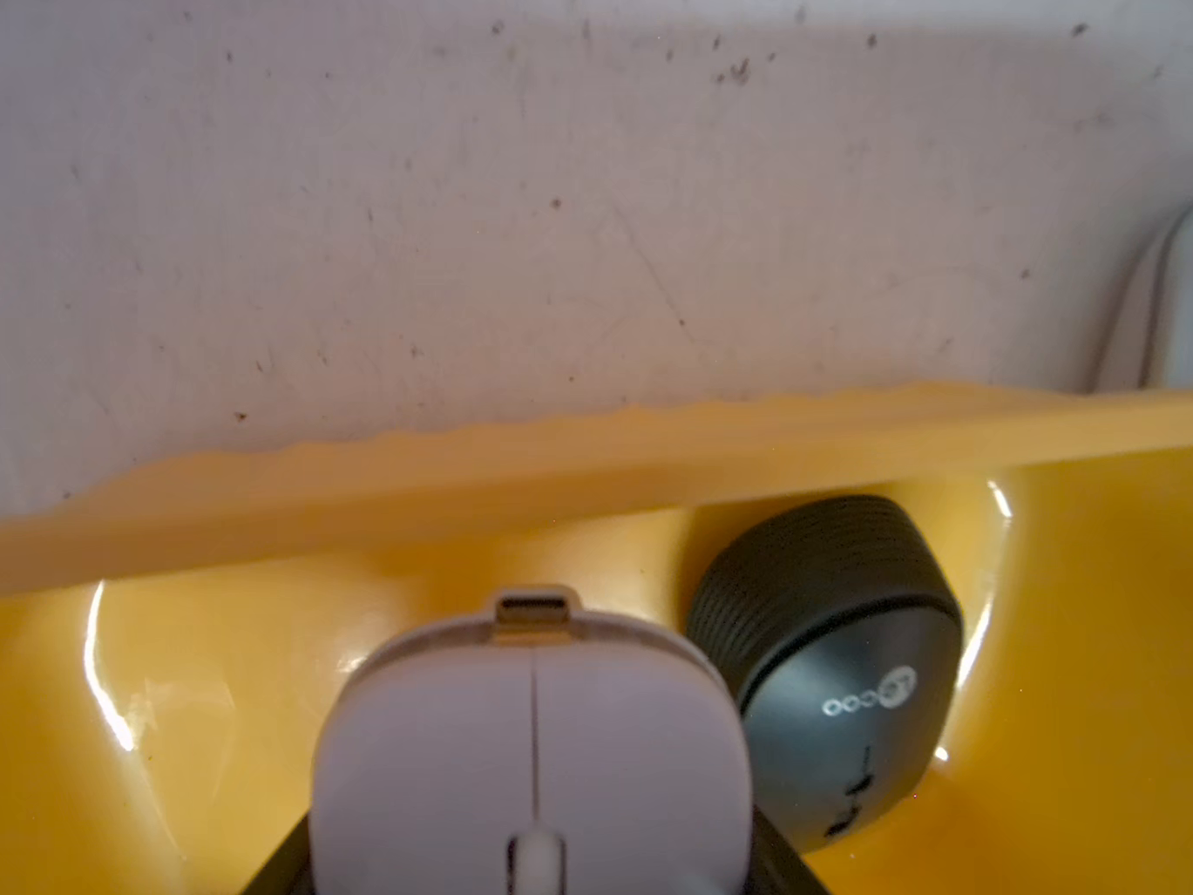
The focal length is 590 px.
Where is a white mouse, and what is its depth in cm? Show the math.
Pixel: (531, 817)
Edge pixels: (311, 810), (750, 810)
Size in the image = 750 − 311 = 439 px
Actual size ≈ 5.4 cm
Distance from the camera = focal length × actual size ÷ size in the image = 590 × 5.4 ÷ 439 = 7.3 cm
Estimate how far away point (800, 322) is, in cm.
12.3
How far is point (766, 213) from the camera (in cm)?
11.5
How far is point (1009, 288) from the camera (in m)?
0.129
